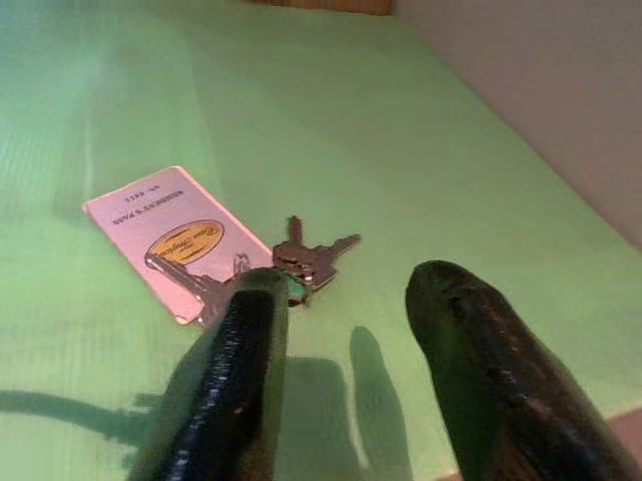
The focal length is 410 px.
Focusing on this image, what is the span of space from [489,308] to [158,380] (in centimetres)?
12.0

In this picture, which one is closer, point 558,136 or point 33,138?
point 33,138

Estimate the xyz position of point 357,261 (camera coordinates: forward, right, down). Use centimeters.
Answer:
(20.6, 1.9, 1.2)

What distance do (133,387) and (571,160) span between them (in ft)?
1.16

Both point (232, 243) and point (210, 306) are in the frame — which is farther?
point (232, 243)

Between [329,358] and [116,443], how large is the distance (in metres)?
0.08

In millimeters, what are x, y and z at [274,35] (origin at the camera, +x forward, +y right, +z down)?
(374, -42, -187)

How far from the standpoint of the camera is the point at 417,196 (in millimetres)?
256

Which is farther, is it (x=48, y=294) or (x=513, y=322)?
(x=48, y=294)

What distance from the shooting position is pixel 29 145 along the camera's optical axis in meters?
0.21

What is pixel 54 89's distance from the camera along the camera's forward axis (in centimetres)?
24.4

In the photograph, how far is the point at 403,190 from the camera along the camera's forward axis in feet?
0.84

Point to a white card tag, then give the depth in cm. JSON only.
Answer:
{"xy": [172, 242], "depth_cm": 18.4}

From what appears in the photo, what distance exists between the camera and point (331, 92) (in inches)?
12.71

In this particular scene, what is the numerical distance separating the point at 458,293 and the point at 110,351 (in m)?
0.13

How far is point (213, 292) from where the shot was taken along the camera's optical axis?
16.9cm

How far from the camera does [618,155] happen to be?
0.30m

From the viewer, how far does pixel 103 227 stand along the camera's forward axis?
182 millimetres
